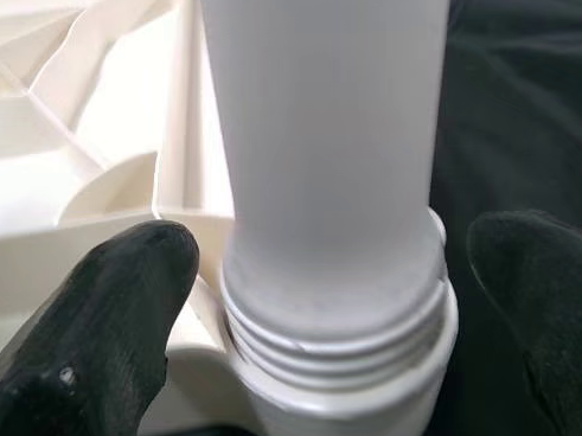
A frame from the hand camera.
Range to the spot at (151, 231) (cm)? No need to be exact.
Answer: 9 cm
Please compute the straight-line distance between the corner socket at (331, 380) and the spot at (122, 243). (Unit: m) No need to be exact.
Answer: 0.05 m
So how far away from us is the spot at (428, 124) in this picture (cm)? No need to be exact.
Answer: 6 cm
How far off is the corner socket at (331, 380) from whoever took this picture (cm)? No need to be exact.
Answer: 9 cm
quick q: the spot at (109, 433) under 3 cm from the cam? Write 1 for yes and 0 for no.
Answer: 0
